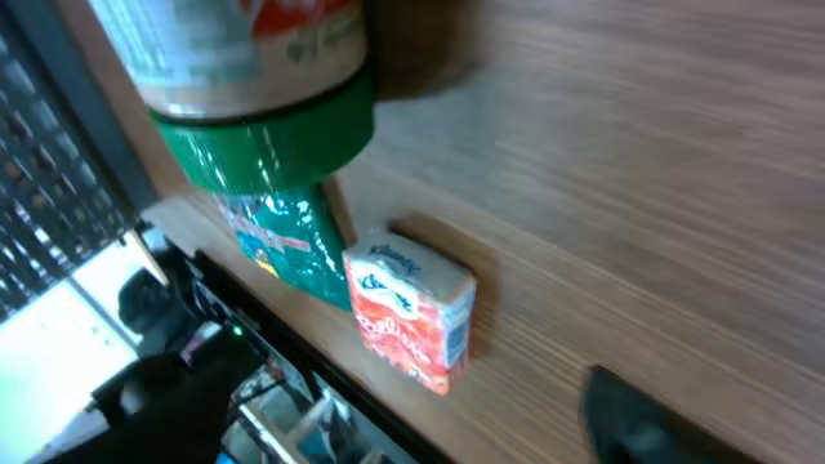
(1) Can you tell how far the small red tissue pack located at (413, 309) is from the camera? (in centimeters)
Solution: 17.4 centimeters
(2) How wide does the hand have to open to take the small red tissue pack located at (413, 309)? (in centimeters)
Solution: 6.4 centimeters
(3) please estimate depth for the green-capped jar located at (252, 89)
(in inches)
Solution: 4.0 inches
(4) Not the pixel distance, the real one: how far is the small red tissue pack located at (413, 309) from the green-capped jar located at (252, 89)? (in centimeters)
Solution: 10.6 centimeters
